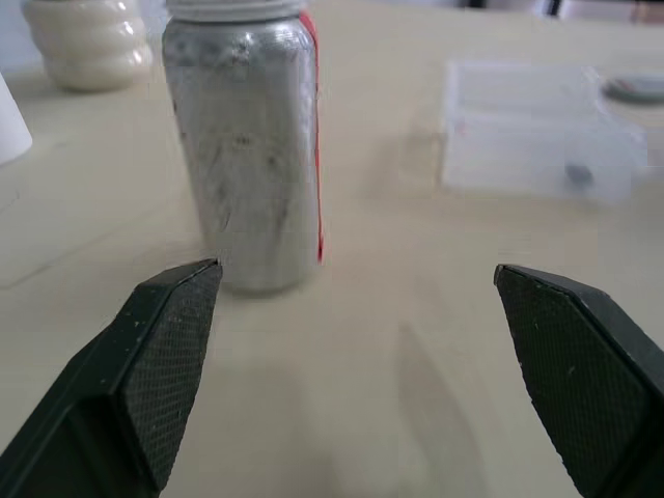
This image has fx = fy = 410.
**Now find how far the point at column 221, row 205 is from the jar seen at column 250, row 144. (in centimetres) Answer in a sentence.**
The distance separating the jar seen at column 250, row 144 and the point at column 221, row 205 is roughly 2.9 centimeters.

**Please compute the straight-line distance between the point at column 233, row 32 and the point at column 292, row 250. (in centimetres) Answer in a sentence.**
The distance of the point at column 233, row 32 from the point at column 292, row 250 is about 8.5 centimeters.

**distance from camera to the point at column 159, row 329, in centimetres? Answer in a sentence.**
From the lens, the point at column 159, row 329 is about 6.7 centimeters away.

**Work out how far the point at column 150, row 417 is from the camera's viewpoint. (in centimetres) Answer in a sentence.**
In this image, the depth of the point at column 150, row 417 is roughly 6.4 centimeters.

**Depth reading at the point at column 215, row 133, in centimetres? Answer in a sentence.**
Along the camera's viewing axis, the point at column 215, row 133 is 14.1 centimeters out.

**Depth-wise, which is further back, the point at column 292, row 250 or the jar seen at column 250, row 144? Answer in a sentence.**
Given the point at column 292, row 250 and the jar seen at column 250, row 144, the farther one from the lens is the point at column 292, row 250.

**I want the one farther from the camera, the point at column 233, row 32 or the point at column 221, row 205. Answer in a sentence.**
Between the point at column 221, row 205 and the point at column 233, row 32, the one that lies farther from the camera is the point at column 221, row 205.

